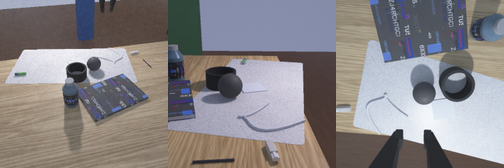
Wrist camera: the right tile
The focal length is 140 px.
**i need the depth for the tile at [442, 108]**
Maybe 44.3 cm.

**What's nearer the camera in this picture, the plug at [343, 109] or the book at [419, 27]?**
The book is the nearer one.

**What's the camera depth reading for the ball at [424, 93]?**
About 35.9 cm.

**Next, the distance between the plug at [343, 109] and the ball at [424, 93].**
Approximately 26.6 cm.

